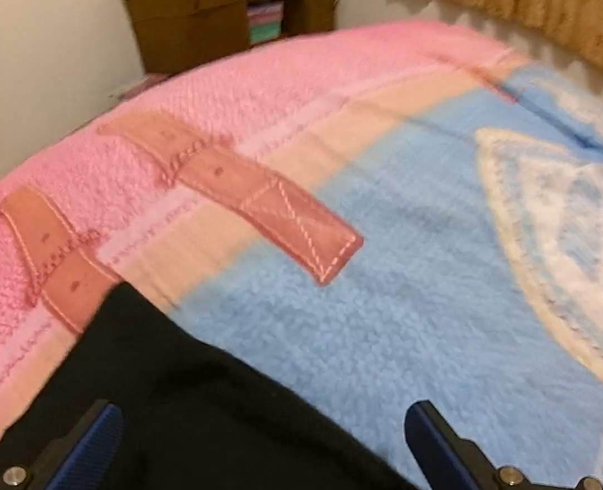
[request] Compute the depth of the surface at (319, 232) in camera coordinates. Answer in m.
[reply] Around 0.203 m.
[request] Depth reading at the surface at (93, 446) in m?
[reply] Around 0.071 m.
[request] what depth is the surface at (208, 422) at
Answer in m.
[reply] Around 0.125 m.
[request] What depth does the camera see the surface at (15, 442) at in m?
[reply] Around 0.109 m.
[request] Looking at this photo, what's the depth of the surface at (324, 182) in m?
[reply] Around 0.228 m.
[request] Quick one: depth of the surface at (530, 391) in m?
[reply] Around 0.145 m.
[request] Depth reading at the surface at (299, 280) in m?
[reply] Around 0.182 m.
